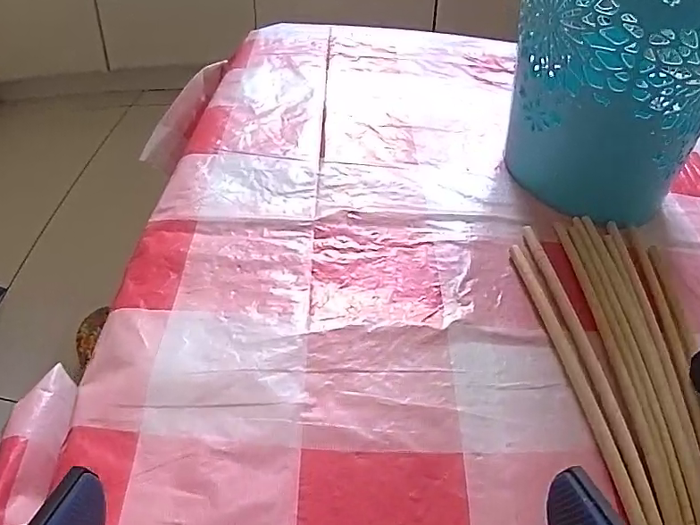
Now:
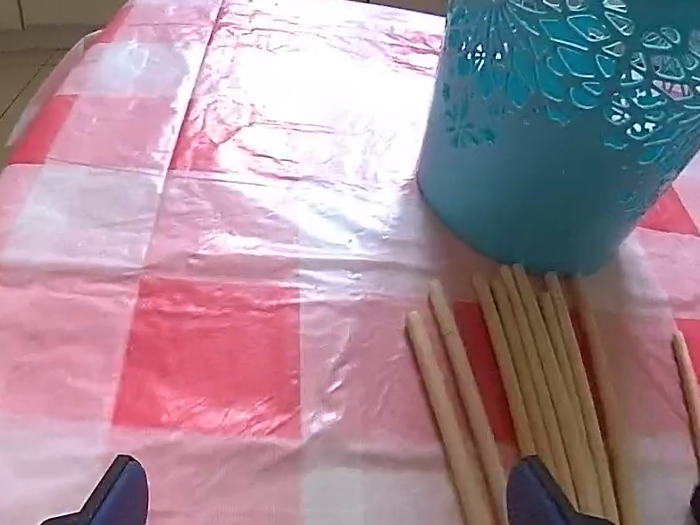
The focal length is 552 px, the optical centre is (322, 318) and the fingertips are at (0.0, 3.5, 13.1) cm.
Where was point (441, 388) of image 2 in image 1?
[541, 296]
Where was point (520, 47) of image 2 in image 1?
[571, 54]
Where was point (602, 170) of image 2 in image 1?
[636, 137]
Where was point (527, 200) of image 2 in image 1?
[587, 165]
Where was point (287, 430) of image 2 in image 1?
[435, 319]
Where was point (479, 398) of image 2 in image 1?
[569, 303]
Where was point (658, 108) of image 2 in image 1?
[668, 86]
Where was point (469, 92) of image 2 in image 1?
[539, 90]
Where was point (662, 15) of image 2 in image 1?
[660, 21]
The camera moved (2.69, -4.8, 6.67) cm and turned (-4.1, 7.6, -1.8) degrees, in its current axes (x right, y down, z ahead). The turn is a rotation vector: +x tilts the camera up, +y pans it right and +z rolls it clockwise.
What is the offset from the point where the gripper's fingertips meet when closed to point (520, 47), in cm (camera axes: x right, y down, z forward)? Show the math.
Match in image 1: (571, 54)
Lens distortion: too large to triangulate
Depth by eye: about 14.7 cm
Right of the camera: about 6.1 cm
Down from the camera: about -8.3 cm
Offset = (right, down, depth) - fingertips = (6.1, -8.3, 14.7) - (0.0, 3.5, 13.1) = (6.1, -11.8, 1.6) cm
Between the fingers? no
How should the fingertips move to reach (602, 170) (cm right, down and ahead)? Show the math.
Match in image 1: (636, 137)
Lens distortion: too large to triangulate
Depth by eye: about 16.4 cm
Right of the camera: about 9.4 cm
Down from the camera: about -5.0 cm
Offset = (right, down, depth) - fingertips = (9.4, -5.0, 16.4) - (0.0, 3.5, 13.1) = (9.4, -8.5, 3.3) cm
Between the fingers? no
